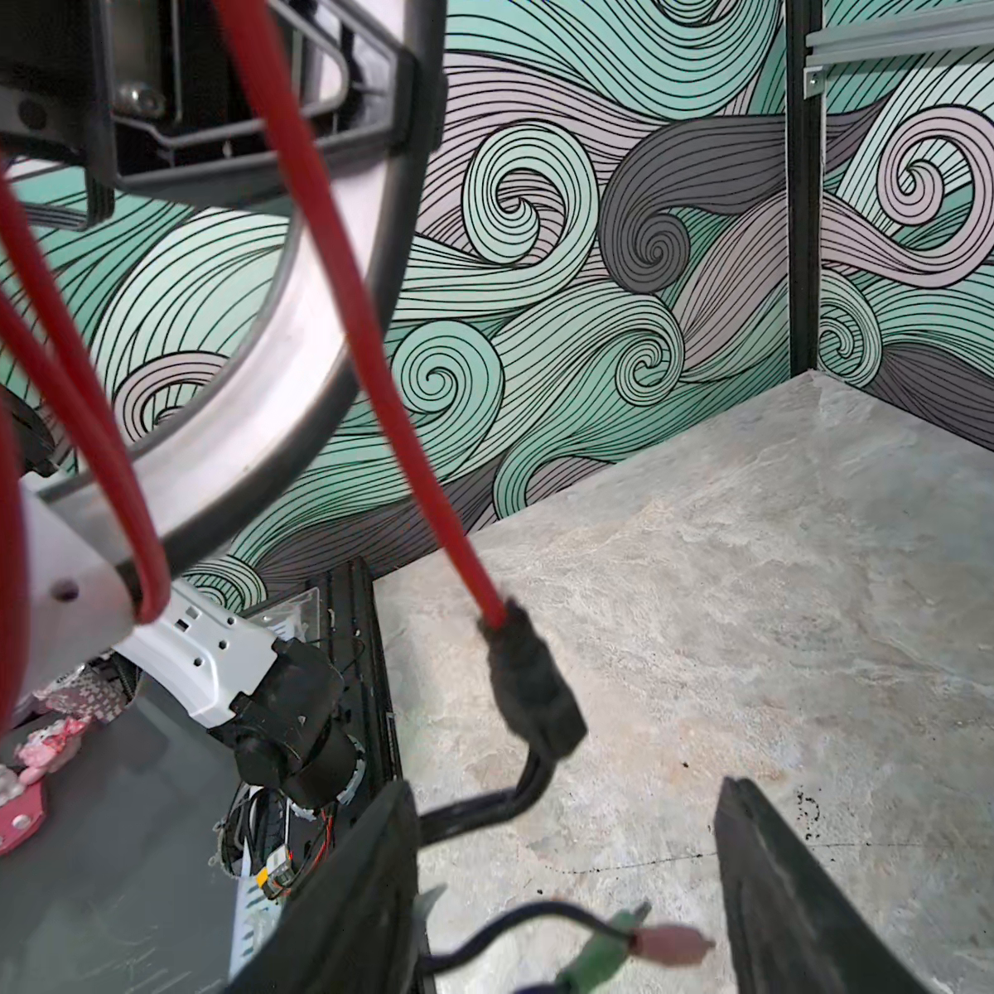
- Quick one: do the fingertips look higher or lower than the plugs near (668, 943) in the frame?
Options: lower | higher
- higher
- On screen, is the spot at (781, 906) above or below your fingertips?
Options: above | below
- below
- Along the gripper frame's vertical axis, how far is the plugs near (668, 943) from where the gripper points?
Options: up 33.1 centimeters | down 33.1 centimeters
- down 33.1 centimeters
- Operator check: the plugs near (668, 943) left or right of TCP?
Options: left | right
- right
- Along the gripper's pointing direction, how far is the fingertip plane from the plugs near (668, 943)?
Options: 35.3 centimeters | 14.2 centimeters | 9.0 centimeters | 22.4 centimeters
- 14.2 centimeters
